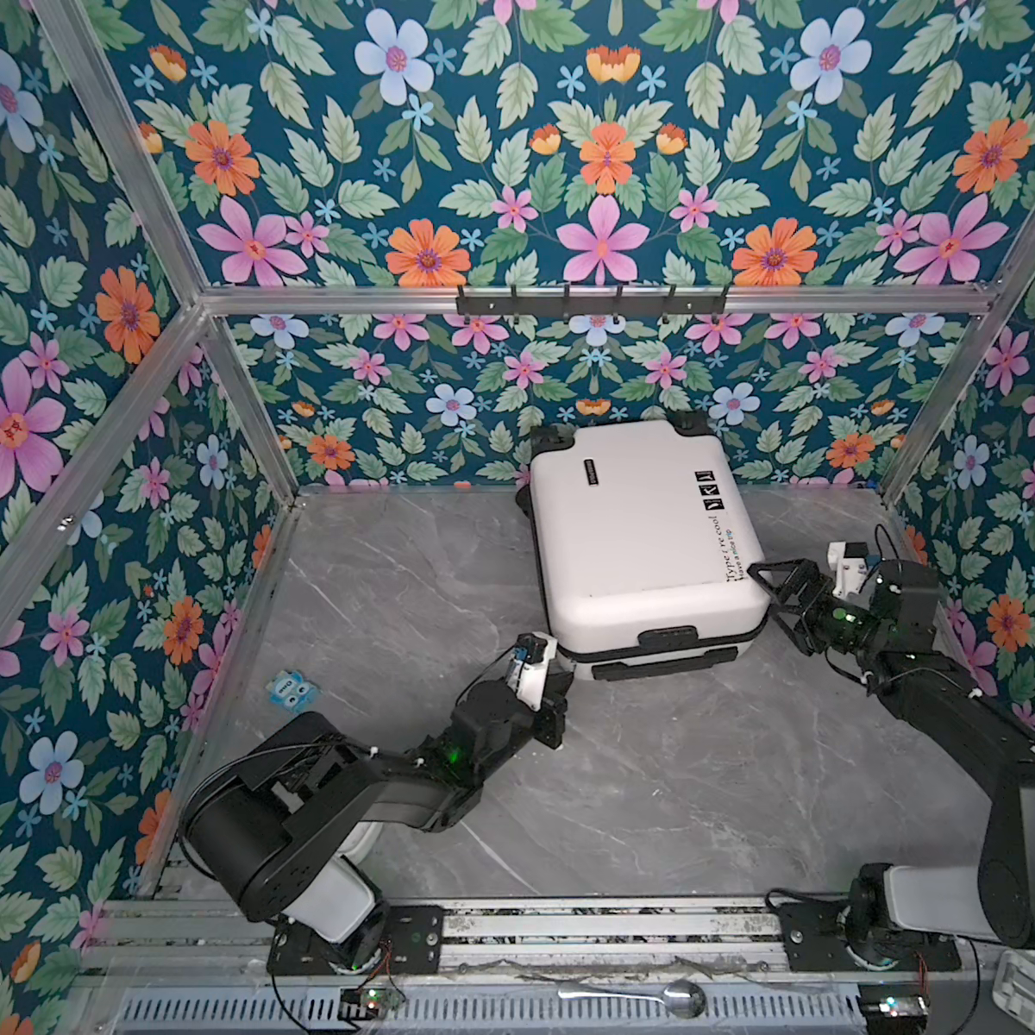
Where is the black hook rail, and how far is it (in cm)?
(512, 302), 93.7 cm
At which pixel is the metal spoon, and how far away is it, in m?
(686, 1000), 0.686 m
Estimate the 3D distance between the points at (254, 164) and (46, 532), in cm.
51.8
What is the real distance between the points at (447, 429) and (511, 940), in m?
0.806
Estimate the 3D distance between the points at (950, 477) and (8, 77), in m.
1.363
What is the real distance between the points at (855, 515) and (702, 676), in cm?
47.7
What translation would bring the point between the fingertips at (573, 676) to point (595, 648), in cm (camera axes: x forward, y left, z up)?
-1.4, -2.9, 4.2
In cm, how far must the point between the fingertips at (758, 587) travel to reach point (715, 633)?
8.7
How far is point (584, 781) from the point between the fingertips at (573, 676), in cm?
14.7
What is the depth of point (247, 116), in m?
0.770
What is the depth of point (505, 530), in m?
1.166
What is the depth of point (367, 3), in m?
0.685
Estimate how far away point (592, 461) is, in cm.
95.7
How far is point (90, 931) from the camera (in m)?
0.759
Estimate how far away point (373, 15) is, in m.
0.694
